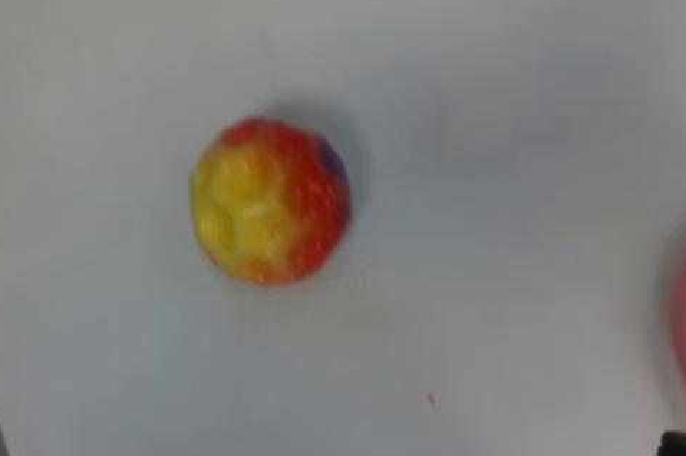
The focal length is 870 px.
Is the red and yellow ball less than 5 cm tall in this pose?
no

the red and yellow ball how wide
approx. 6.3 cm

